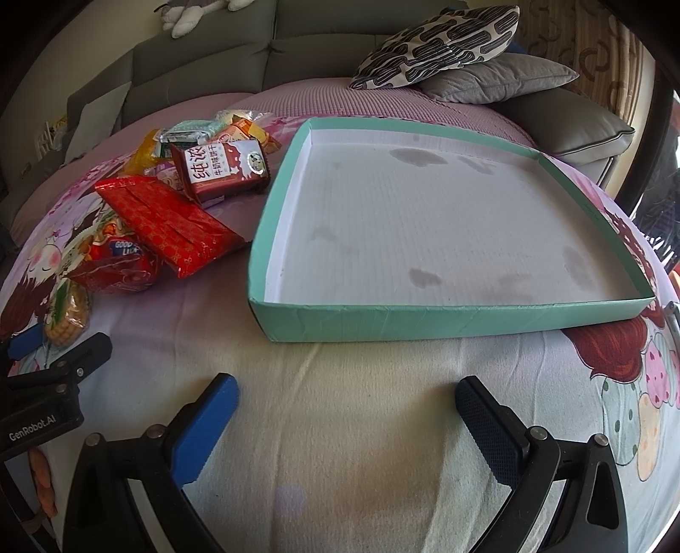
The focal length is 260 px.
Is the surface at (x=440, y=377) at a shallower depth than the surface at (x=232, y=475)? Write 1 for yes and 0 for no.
0

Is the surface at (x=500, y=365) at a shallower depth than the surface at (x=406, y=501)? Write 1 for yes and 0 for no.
0

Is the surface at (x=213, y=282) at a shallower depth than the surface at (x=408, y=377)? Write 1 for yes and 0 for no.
0

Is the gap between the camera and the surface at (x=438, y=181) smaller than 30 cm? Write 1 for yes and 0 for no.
1

